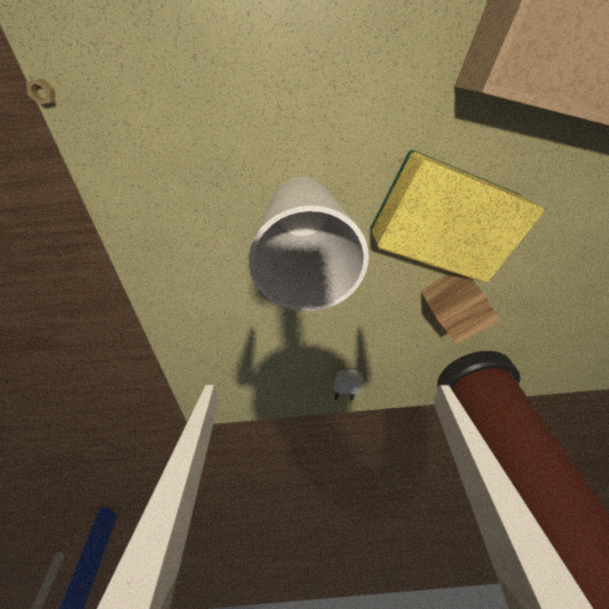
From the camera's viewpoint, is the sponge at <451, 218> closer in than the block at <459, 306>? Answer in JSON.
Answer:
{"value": true}
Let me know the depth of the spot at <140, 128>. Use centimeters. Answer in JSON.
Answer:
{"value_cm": 24.0}
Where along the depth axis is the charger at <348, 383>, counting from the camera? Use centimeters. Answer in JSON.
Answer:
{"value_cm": 38.6}
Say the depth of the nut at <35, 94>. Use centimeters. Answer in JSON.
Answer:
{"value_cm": 22.2}
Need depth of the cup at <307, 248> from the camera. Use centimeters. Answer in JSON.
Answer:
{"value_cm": 27.6}
